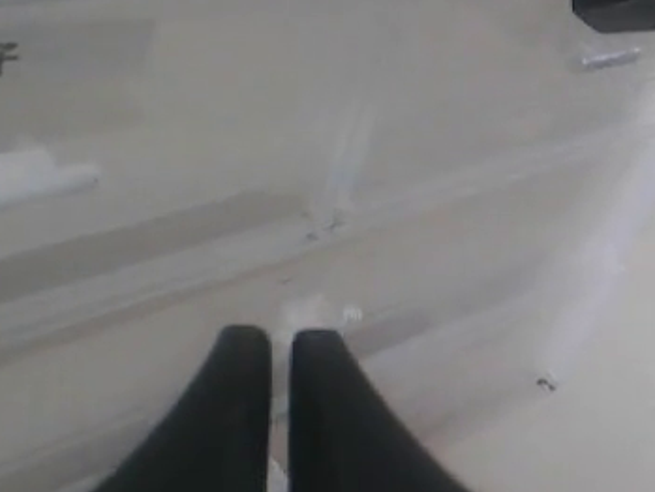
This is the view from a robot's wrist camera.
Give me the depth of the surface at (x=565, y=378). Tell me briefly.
The camera is 424 mm from the surface at (x=565, y=378).
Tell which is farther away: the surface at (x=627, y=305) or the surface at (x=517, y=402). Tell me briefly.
I think the surface at (x=627, y=305).
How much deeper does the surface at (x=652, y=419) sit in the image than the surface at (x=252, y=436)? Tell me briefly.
Depth difference is 330 mm.
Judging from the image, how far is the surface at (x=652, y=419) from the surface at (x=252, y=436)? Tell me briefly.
366 mm or so.
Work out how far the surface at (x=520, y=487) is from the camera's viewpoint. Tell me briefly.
Maybe 373 mm.
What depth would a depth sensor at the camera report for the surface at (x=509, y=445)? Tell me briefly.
Its depth is about 387 mm.
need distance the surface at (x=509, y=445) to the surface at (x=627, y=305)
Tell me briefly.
Roughly 129 mm in a straight line.
